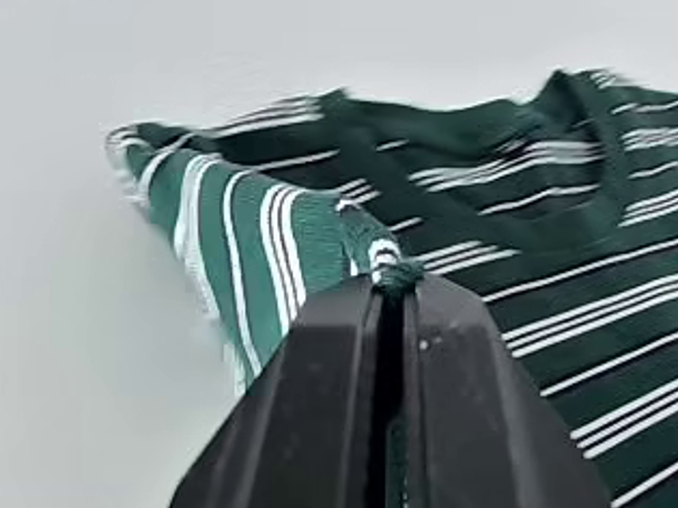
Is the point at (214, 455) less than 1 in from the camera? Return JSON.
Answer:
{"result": false}
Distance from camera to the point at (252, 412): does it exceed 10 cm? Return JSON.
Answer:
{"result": false}
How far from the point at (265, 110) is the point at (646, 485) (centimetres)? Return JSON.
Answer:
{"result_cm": 18}
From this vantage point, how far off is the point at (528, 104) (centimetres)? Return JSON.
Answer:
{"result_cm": 29}
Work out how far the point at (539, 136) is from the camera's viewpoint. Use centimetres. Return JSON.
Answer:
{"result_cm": 28}
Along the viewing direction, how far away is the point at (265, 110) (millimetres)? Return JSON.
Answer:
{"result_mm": 246}
